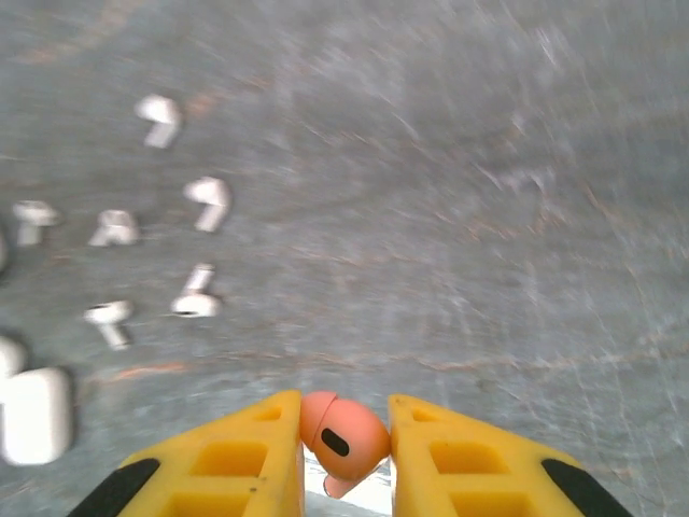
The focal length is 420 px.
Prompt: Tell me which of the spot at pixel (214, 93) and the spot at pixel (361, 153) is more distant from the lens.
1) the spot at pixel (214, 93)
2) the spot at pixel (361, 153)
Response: 1

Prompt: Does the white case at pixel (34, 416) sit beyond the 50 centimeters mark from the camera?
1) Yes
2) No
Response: 2

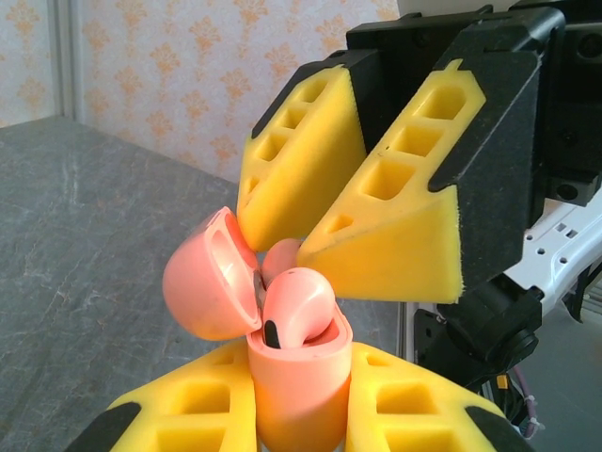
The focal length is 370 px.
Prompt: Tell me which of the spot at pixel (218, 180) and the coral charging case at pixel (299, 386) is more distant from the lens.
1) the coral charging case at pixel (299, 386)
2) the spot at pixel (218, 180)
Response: 2

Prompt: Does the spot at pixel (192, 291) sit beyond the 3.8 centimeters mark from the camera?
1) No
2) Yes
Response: 2

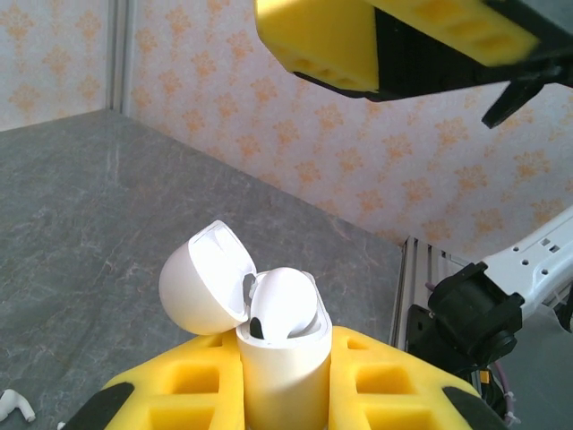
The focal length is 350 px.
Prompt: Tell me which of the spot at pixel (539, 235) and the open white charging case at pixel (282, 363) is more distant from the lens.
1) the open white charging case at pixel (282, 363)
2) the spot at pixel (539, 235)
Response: 2

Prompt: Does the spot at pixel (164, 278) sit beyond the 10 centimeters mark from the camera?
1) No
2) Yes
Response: 1

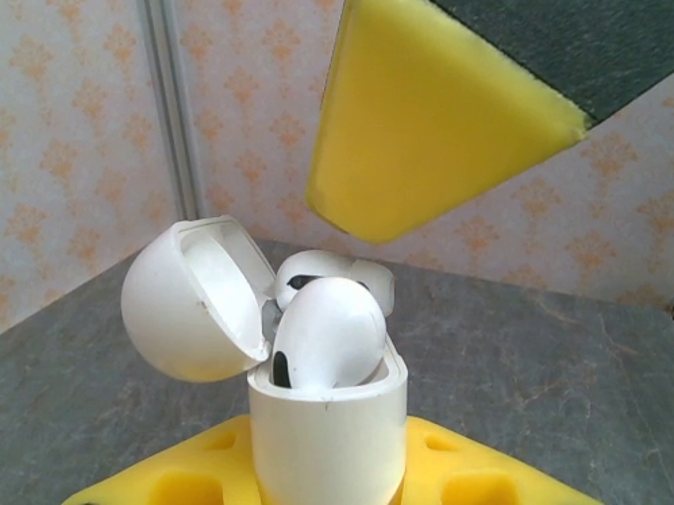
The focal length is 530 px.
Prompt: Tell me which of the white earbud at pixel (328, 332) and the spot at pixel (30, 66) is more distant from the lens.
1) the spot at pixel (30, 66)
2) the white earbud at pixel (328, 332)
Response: 1

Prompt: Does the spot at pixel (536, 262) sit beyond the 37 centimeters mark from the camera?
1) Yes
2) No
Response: 1

